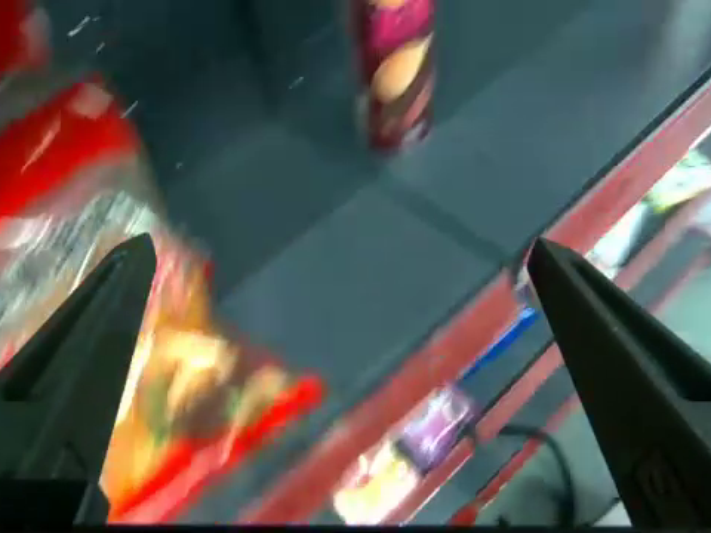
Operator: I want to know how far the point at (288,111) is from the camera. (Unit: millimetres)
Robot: roughly 500 mm
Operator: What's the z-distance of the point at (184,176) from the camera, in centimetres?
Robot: roughly 46.4 cm
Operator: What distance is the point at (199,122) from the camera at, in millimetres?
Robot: roughly 450 mm
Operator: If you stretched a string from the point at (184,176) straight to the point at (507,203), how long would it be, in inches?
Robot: roughly 11.6 in
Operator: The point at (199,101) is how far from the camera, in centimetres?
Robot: roughly 44.0 cm
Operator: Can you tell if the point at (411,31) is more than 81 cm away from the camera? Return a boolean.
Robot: false
